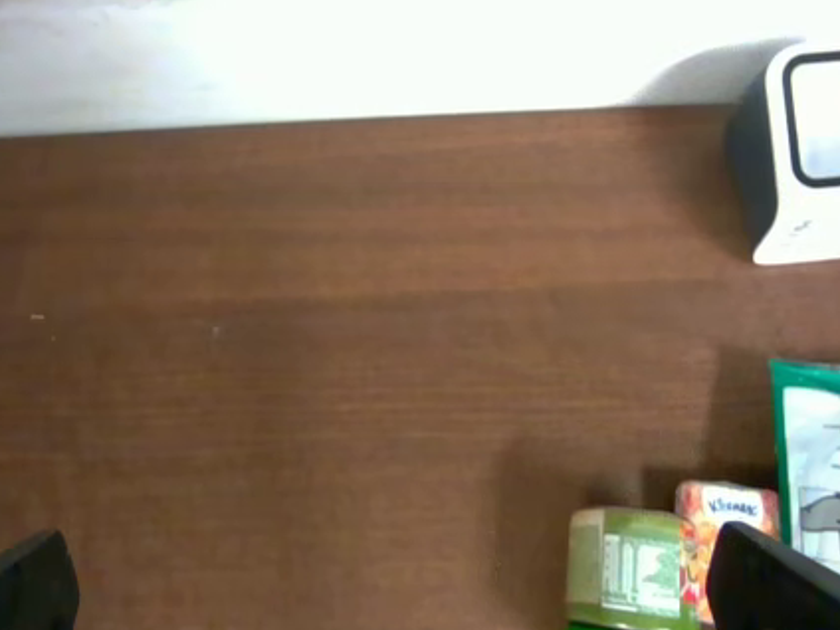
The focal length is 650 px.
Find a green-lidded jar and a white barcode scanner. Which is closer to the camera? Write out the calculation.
Green-lidded jar: at (634, 629), depth ≈ 31.4 cm
White barcode scanner: at (819, 143), depth ≈ 39.9 cm
Comparison: 31.4 < 39.9
Answer: green-lidded jar
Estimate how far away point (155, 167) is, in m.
0.486
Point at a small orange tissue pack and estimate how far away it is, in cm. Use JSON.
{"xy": [714, 504], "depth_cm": 37.1}
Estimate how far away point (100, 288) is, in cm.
45.1
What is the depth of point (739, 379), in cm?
42.2
